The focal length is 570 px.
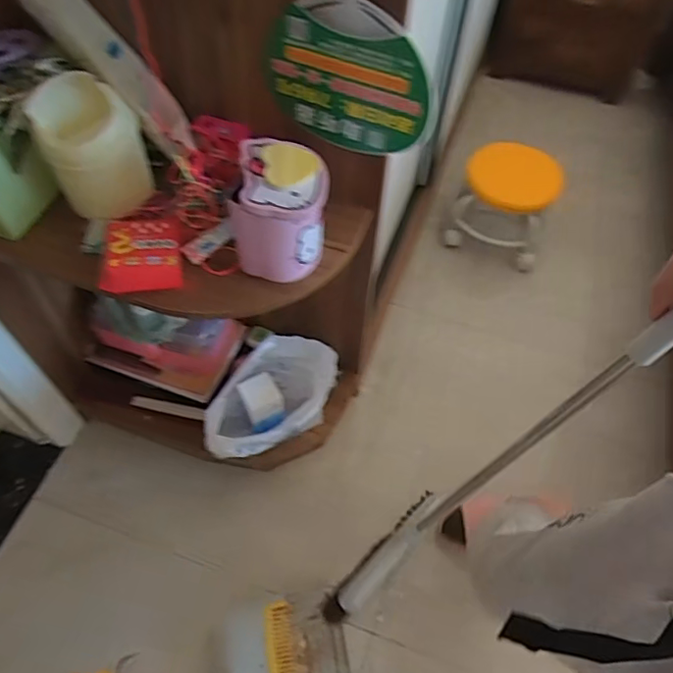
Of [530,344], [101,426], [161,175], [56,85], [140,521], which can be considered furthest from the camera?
[530,344]

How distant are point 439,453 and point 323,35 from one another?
97.1 cm

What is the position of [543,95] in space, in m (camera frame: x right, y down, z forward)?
(0.770, -0.894, 2.101)

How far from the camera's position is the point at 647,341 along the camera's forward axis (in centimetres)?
53.9

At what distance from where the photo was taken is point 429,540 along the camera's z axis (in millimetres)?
1227

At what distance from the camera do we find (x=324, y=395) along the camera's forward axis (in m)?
1.12

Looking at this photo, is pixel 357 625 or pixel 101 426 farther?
pixel 101 426

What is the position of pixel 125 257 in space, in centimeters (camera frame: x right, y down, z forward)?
(-28.2, -10.5, 75.5)

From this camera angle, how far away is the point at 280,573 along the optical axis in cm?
122.3

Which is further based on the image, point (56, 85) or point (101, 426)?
point (101, 426)

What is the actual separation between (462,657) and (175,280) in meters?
0.93

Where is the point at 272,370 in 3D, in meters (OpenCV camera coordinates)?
(-0.132, 0.069, 1.159)

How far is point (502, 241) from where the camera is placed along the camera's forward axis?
1.64m

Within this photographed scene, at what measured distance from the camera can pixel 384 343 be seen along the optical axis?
152.2 cm

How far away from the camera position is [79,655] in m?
1.13

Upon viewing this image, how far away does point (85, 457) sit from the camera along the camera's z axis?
1.37 meters

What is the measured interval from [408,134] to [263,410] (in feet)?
1.94

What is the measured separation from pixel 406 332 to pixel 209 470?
2.073ft

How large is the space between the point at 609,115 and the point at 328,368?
1.60m

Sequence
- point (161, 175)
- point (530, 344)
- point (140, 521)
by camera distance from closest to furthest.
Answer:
1. point (161, 175)
2. point (140, 521)
3. point (530, 344)

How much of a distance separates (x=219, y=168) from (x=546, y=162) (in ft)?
4.00

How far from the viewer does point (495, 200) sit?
5.724ft

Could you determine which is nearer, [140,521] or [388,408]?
[140,521]
